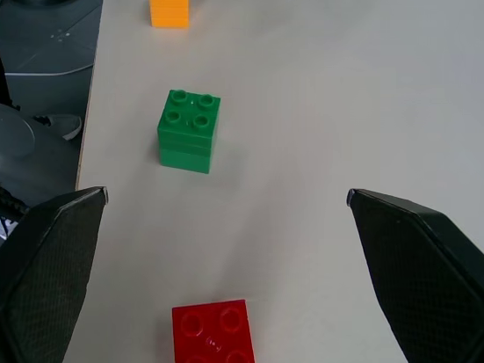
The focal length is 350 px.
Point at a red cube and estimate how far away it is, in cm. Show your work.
Position in the image: (214, 355)
Edge pixels: (173, 350), (250, 341)
Size in the image = √((250 - 173)² + (350 - 341)²) = 78 px
Physical size ≈ 3.0 cm
Distance = focal length × physical size / size in the image = 350 × 3.0 / 78 = 13.5 cm
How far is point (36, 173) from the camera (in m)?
0.392
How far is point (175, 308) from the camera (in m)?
0.144
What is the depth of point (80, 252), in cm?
8.1
